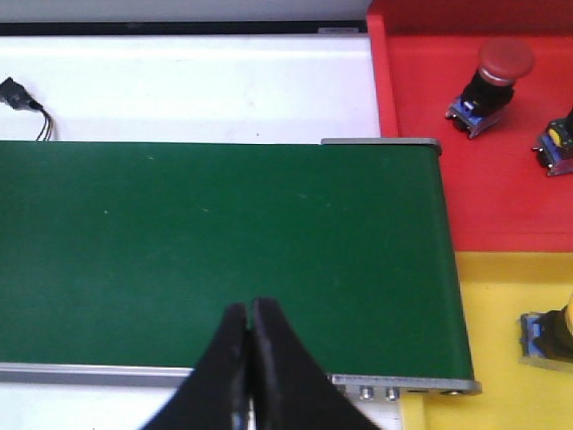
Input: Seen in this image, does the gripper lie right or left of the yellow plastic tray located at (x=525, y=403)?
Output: left
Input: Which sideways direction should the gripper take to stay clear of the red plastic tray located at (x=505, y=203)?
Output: left
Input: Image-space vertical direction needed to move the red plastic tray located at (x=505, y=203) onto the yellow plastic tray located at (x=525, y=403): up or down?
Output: down
